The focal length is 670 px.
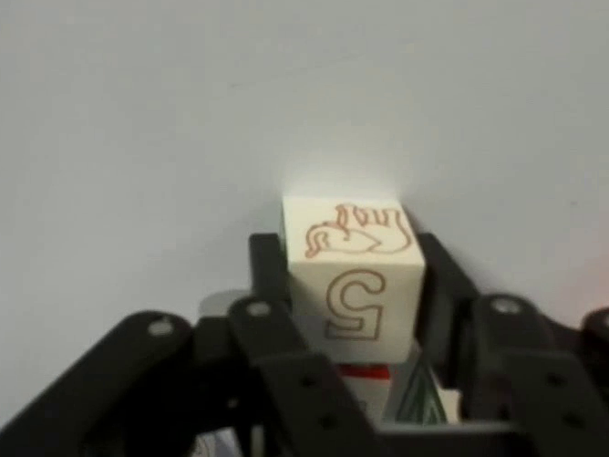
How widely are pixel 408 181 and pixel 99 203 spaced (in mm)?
79

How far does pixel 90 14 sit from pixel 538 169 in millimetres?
114

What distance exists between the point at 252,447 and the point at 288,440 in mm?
28

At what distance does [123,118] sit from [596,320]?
0.109m

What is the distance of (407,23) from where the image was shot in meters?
0.151

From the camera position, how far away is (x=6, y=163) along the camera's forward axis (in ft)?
0.529

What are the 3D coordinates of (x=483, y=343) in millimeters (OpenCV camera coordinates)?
(30, 19, 118)

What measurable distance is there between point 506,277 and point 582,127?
0.045 m

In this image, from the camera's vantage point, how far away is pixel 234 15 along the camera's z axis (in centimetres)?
14.7

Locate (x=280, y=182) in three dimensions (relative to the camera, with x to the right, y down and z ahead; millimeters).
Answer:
(-6, -12, 170)

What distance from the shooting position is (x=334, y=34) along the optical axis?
151 millimetres

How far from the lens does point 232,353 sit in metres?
0.121

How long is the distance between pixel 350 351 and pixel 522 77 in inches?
2.96

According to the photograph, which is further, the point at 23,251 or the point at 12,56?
the point at 23,251

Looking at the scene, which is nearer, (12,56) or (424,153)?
(12,56)

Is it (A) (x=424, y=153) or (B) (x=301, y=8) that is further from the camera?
(A) (x=424, y=153)

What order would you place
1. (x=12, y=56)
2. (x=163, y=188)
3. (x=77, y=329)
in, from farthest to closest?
1. (x=77, y=329)
2. (x=163, y=188)
3. (x=12, y=56)

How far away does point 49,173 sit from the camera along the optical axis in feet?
0.537

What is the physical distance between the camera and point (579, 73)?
16.1 cm

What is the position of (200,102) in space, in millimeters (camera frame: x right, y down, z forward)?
(-25, -30, 157)

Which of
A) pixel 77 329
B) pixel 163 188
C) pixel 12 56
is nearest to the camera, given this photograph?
pixel 12 56

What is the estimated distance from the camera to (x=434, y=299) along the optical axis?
14.8 cm

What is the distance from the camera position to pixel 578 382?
10.3 cm
